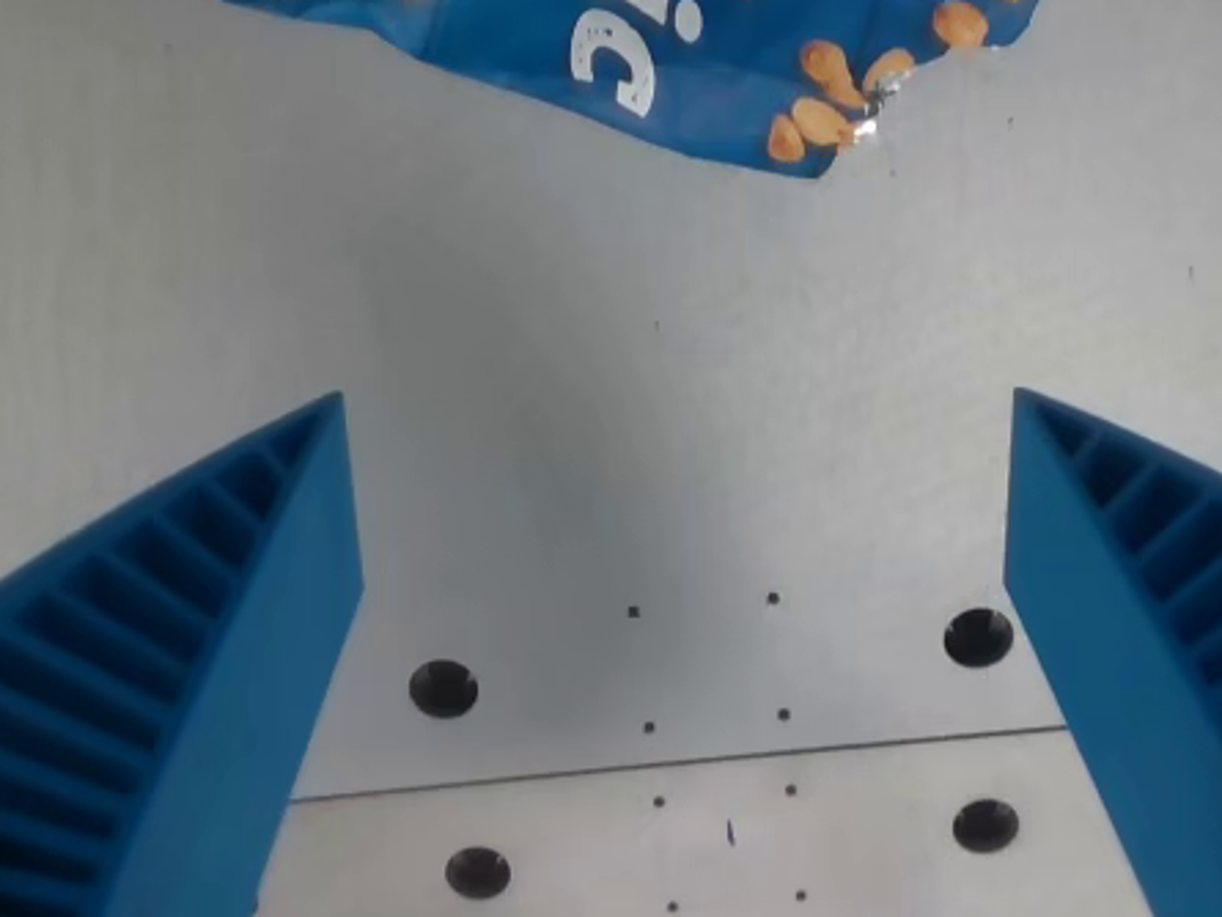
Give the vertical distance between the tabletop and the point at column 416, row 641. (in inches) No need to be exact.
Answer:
Its height is 0 in.
